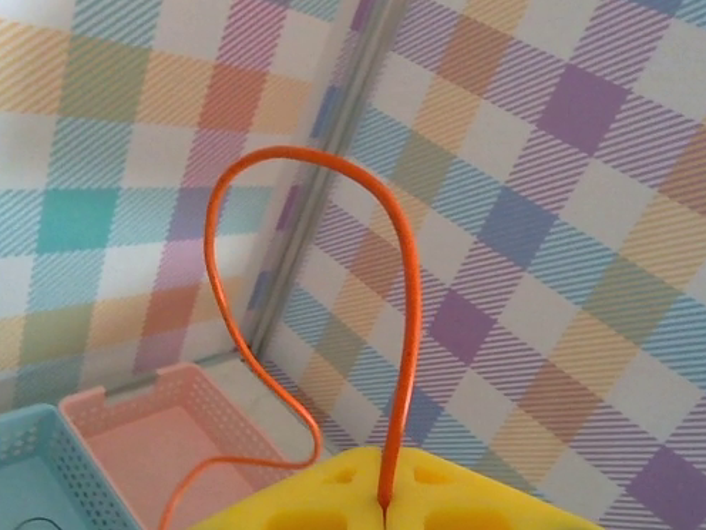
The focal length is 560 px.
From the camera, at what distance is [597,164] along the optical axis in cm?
69.0

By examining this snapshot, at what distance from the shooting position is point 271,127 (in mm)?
832

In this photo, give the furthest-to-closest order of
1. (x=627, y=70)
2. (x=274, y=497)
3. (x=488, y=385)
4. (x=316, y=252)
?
1. (x=316, y=252)
2. (x=488, y=385)
3. (x=627, y=70)
4. (x=274, y=497)

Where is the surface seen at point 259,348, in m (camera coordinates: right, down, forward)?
(-0.181, 0.163, 1.103)

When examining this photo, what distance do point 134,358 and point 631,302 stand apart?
2.411 ft

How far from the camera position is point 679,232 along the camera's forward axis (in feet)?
2.102

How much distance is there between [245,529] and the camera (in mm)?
66

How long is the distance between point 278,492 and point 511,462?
0.819 metres

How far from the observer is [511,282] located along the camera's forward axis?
78.1cm

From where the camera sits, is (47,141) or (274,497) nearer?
(274,497)

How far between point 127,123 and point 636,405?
71.5 centimetres

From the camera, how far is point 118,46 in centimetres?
60.7

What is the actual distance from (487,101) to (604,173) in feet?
0.624

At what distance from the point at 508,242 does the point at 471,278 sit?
0.260 ft

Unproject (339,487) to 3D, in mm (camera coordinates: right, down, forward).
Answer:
(-2, 31, 77)

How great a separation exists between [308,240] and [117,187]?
36.9 centimetres

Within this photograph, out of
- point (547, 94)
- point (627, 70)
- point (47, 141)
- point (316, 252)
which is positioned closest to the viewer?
point (47, 141)

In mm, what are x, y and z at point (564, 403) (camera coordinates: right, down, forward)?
(291, 191, 752)

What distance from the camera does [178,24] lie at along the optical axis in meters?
0.640

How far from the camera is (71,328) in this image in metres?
0.778

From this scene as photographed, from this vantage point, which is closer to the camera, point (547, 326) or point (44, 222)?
point (44, 222)

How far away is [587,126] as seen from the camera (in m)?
0.692

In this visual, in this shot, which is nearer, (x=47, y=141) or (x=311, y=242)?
(x=47, y=141)
